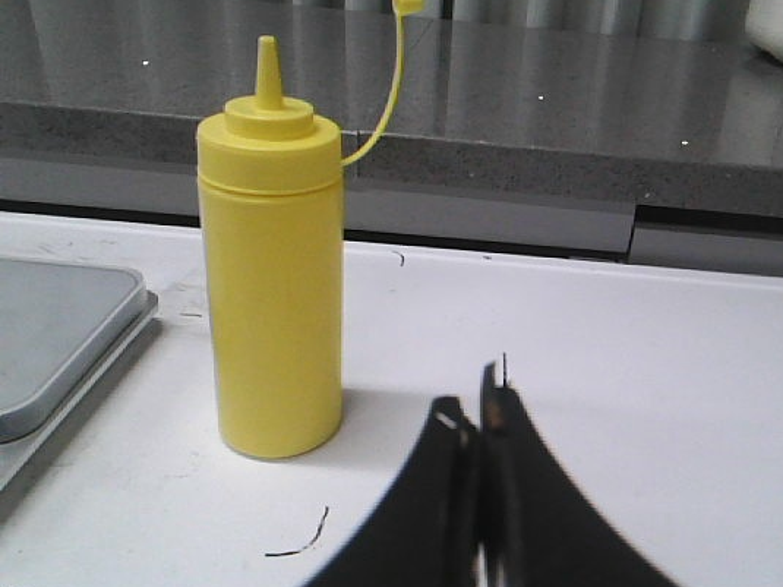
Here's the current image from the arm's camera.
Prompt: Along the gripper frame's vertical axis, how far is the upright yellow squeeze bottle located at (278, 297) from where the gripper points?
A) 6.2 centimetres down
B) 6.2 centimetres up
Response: A) 6.2 centimetres down

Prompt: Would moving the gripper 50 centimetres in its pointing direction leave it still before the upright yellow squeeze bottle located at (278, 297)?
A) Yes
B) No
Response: B) No

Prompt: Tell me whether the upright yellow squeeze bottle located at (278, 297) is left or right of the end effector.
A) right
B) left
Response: B) left

